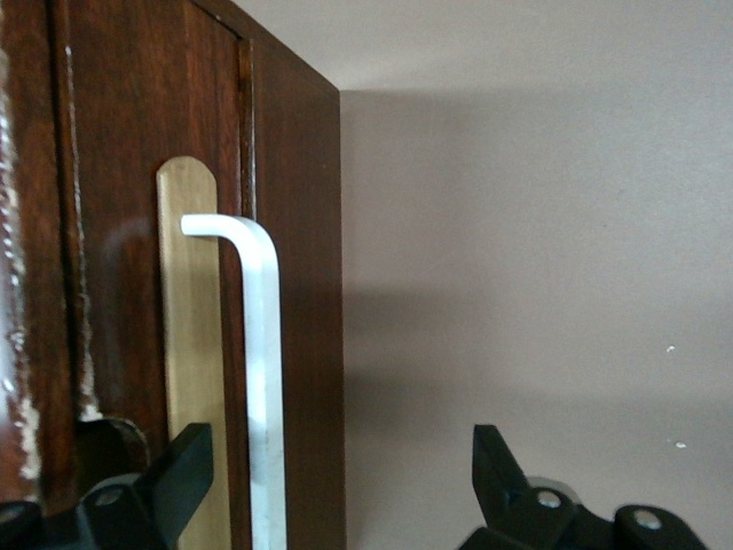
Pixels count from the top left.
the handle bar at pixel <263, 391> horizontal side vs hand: Left.
